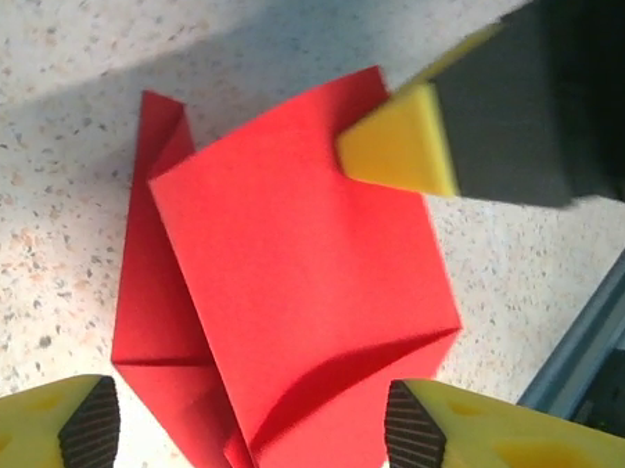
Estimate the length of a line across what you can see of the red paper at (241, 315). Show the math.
Physical span ≈ 12.1 cm
Opposite edges: (115, 329), (450, 293)
Span in the image = √((450 - 115)² + (329 - 293)²) = 337 px
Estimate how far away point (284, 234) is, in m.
0.174
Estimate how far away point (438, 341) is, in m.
0.197
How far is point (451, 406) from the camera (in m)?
0.076
